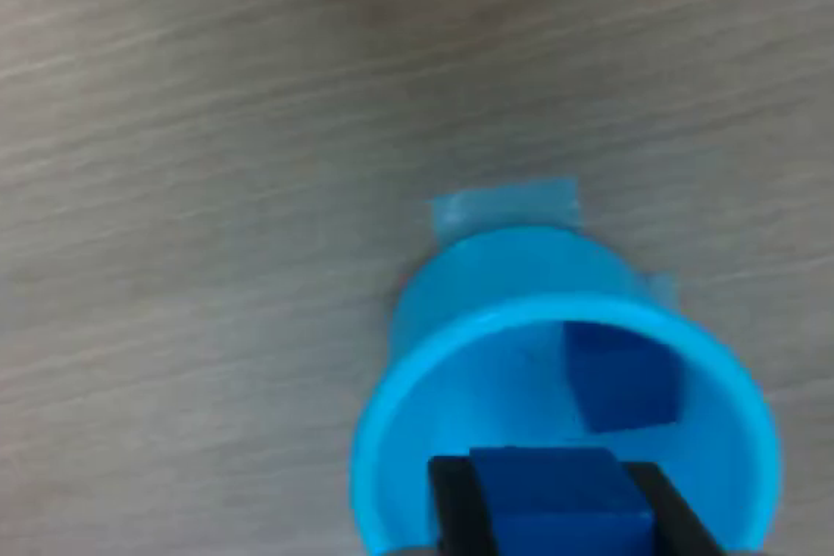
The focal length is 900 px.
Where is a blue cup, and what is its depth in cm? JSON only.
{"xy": [475, 378], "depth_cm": 28.2}
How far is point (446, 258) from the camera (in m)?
0.265
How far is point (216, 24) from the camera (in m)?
0.259
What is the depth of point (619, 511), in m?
0.133
